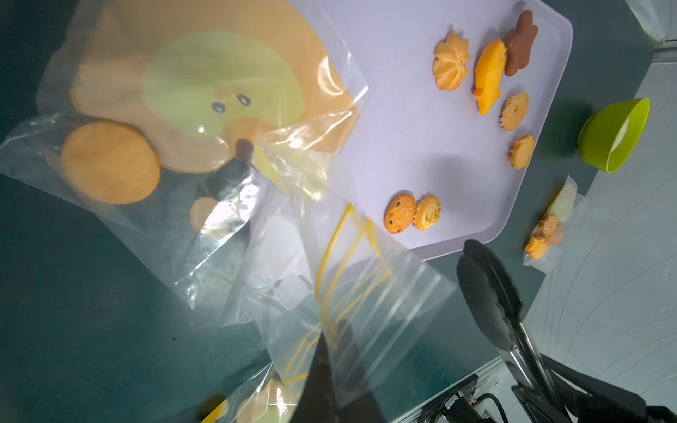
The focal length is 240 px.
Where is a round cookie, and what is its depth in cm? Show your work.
Position in the image: (109, 159)
Opposite edges: (101, 201), (121, 124)
Span in pixels = sqrt((121 - 101)^2 + (201 - 124)^2) = 80 px
Physical span: about 4.5 cm
Distance = focal length * physical span / span in pixels = 240 * 4.5 / 80 = 13.5 cm
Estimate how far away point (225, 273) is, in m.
0.19
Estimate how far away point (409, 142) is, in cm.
23.1
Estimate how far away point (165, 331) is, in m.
0.18
